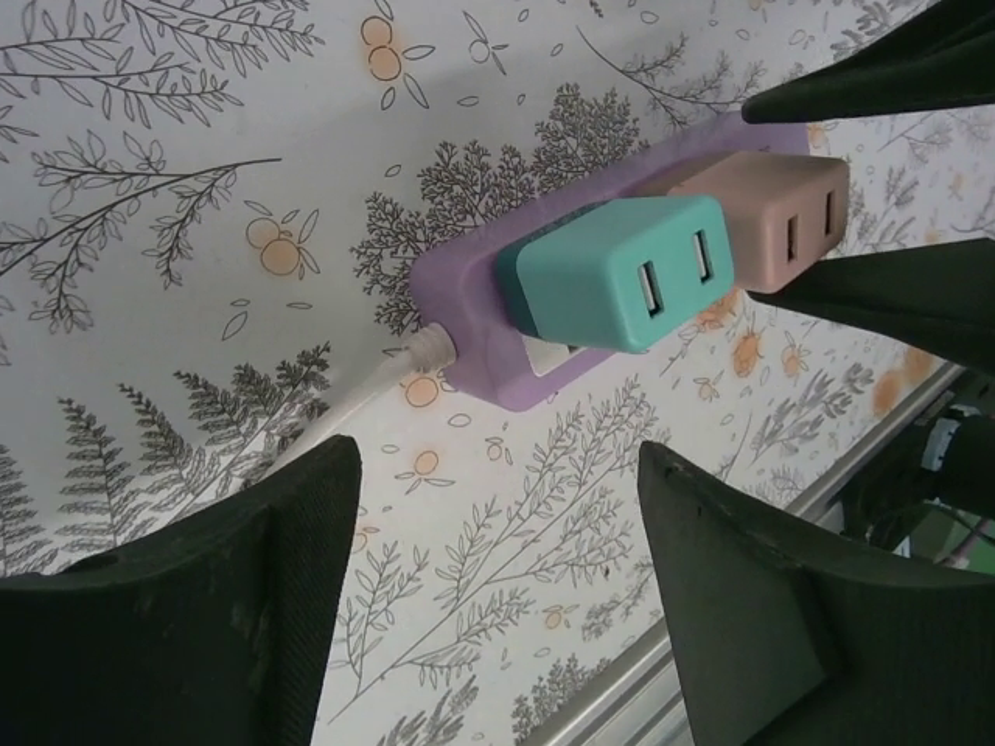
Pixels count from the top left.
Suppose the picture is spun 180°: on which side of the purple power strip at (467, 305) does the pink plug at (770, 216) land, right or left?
Left.
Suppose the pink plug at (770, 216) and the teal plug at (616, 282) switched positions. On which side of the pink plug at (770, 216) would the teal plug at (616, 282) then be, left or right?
Right.
